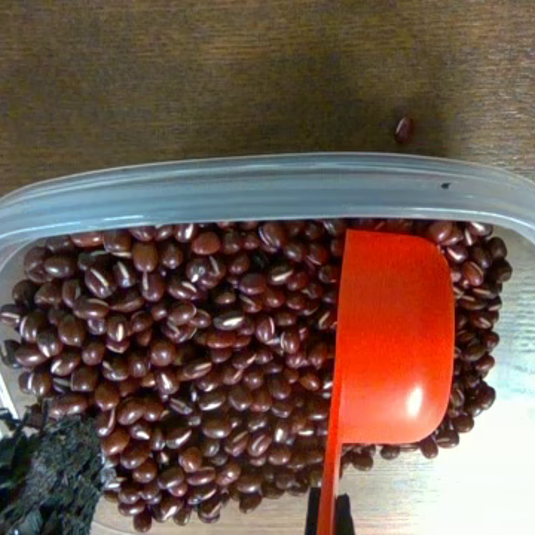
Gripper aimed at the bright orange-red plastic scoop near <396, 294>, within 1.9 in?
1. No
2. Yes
2
